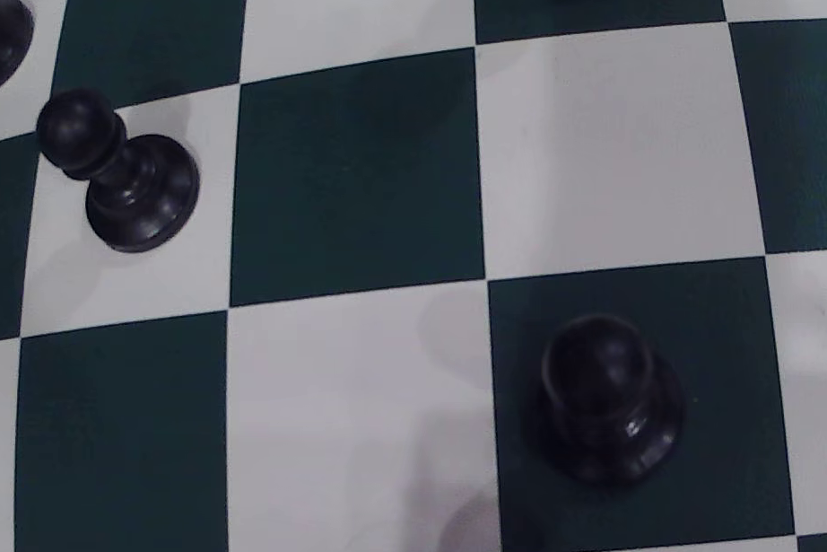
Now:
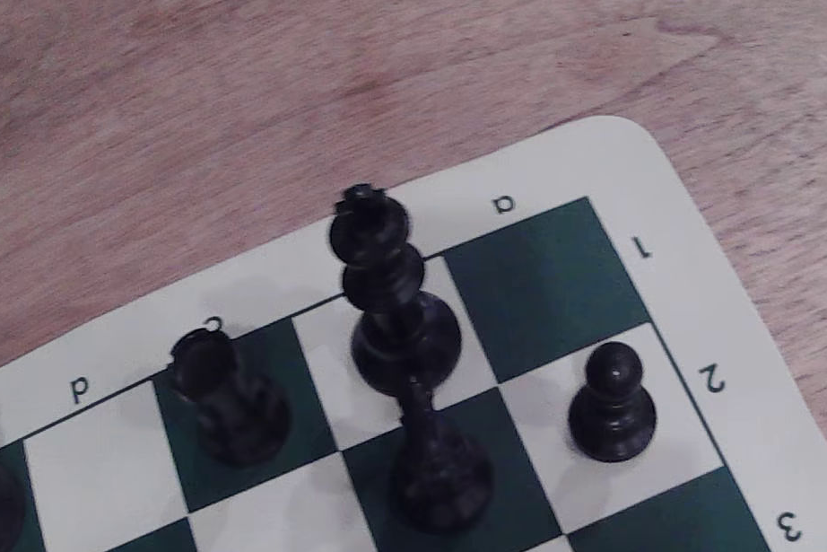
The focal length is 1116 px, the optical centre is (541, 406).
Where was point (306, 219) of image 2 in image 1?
out of view
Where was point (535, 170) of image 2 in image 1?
out of view
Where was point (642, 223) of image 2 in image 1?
out of view
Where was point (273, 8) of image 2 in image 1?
out of view
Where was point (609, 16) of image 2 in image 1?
out of view
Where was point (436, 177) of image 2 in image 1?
out of view
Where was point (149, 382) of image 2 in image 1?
out of view
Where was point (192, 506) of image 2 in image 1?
out of view
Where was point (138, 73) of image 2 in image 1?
out of view
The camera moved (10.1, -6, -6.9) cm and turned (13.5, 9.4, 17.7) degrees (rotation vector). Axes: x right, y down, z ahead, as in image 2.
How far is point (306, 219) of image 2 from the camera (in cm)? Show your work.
Match in image 1: out of view, so can't triangulate
Depth by eye ≈ 26.8 cm
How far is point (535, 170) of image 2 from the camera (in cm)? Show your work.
Match in image 1: out of view, so can't triangulate
Depth by eye ≈ 26.8 cm
